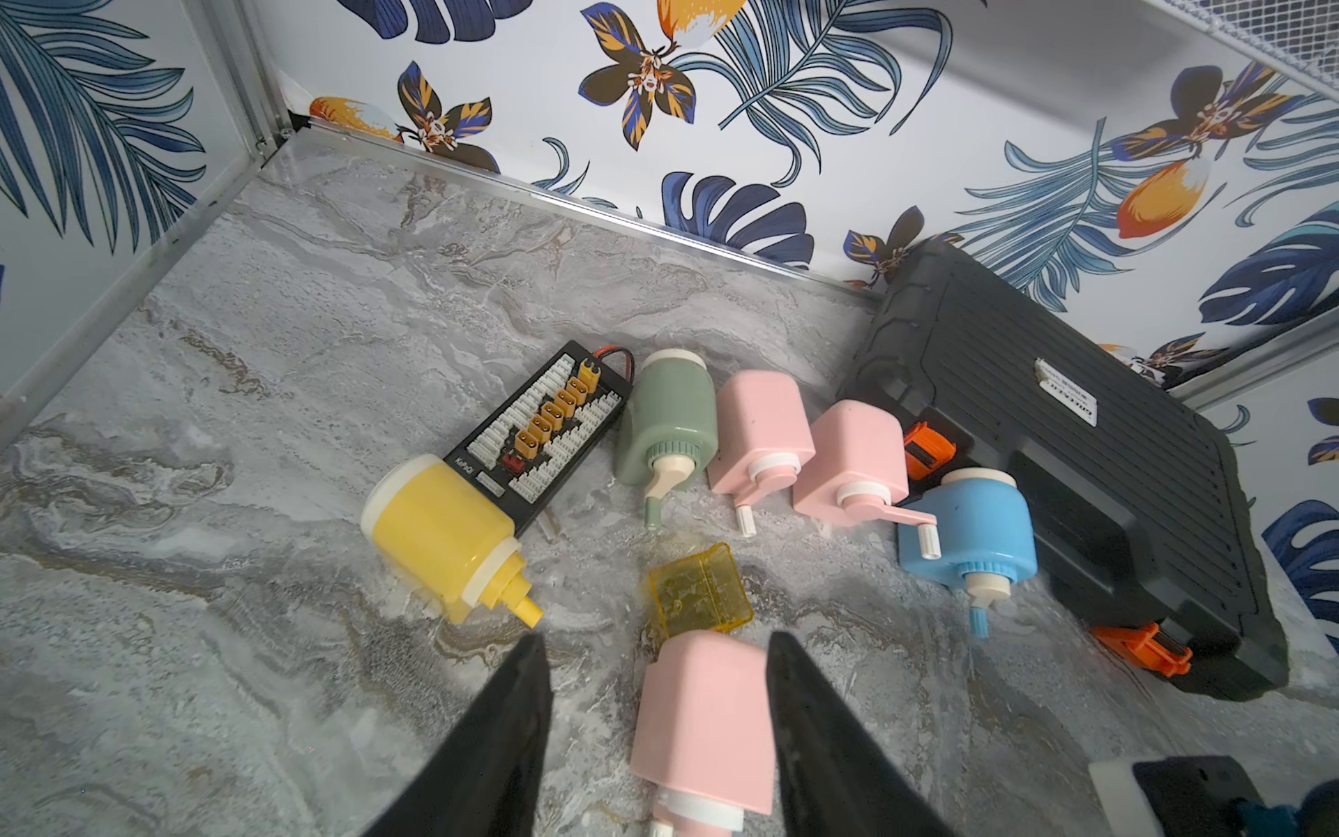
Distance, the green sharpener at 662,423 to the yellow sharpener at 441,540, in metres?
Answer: about 0.134 metres
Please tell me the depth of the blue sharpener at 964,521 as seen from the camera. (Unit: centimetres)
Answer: about 33.3 centimetres
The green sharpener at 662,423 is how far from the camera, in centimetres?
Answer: about 29.0 centimetres
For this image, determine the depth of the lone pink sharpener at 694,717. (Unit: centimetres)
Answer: about 21.7 centimetres
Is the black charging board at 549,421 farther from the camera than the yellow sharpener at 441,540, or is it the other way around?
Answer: the black charging board
